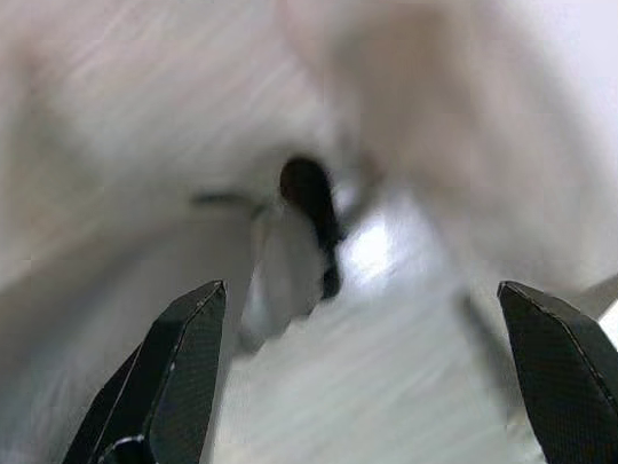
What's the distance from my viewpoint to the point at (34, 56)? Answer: It's 616 mm away.
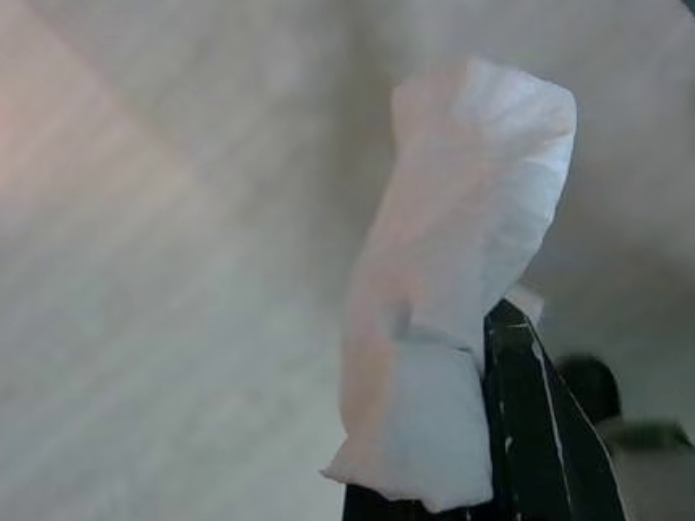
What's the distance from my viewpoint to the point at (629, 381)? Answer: It's 606 mm away.
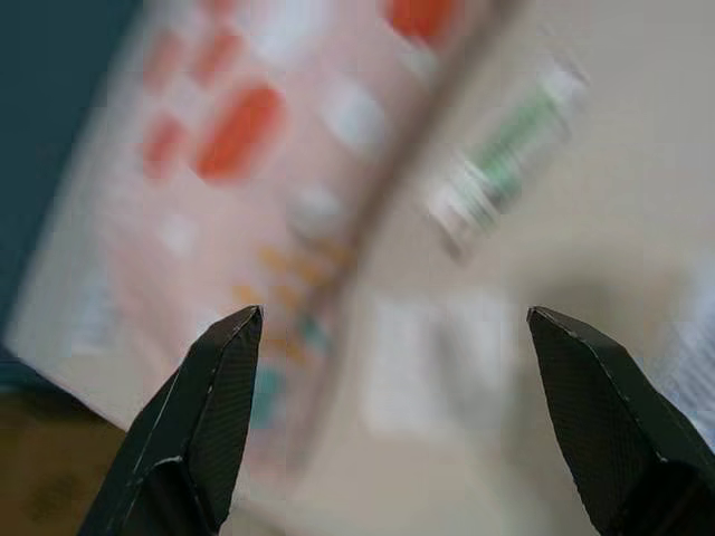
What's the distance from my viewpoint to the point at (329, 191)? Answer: It's 287 mm away.
